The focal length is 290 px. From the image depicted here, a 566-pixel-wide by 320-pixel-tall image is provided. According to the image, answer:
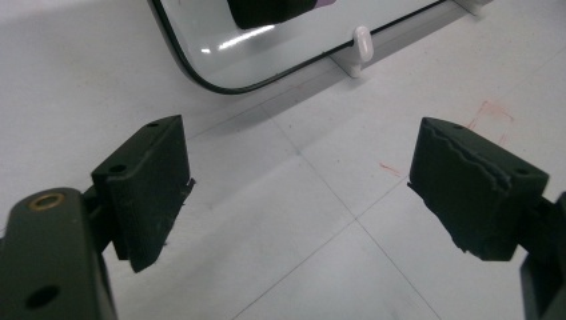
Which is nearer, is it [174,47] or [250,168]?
[174,47]

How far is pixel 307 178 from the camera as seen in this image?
0.169 metres

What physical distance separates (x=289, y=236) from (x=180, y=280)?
5.6 centimetres

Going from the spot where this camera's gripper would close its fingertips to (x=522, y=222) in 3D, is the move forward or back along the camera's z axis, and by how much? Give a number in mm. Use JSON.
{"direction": "back", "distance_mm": 38}

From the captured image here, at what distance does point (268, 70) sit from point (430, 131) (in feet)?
0.324

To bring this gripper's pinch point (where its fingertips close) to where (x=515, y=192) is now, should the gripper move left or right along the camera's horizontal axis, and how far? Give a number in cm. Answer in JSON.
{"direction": "right", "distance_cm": 5.0}

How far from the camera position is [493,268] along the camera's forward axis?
0.160 m

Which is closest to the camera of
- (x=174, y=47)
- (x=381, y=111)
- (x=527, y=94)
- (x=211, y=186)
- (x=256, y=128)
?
(x=174, y=47)

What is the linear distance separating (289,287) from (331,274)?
0.075ft

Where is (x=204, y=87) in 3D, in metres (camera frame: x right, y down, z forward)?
(-0.039, -0.037, 0.146)

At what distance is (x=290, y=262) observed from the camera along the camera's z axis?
14.5cm

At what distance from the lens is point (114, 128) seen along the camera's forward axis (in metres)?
0.165

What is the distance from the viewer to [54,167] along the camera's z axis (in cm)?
15.0

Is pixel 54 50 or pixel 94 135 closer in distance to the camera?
pixel 94 135

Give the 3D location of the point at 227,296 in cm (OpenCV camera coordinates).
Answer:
(-2.6, 6.3, 13.3)

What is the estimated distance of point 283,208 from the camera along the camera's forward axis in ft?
0.518

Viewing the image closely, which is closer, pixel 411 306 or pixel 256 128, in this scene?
pixel 411 306

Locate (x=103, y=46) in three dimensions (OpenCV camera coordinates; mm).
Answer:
(-120, -77, 192)

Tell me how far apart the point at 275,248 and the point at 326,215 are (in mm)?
34

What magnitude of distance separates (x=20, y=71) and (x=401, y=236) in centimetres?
24.4

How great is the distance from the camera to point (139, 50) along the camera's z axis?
0.641 ft

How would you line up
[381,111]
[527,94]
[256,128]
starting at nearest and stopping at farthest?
[256,128] → [381,111] → [527,94]

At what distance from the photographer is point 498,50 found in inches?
10.19

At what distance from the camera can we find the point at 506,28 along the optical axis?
0.909 feet

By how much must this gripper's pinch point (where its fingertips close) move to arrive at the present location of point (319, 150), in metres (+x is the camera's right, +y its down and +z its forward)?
(0.018, -0.002, 0.072)

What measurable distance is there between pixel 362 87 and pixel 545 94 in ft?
0.538

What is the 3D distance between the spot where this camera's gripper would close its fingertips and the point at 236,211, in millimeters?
63
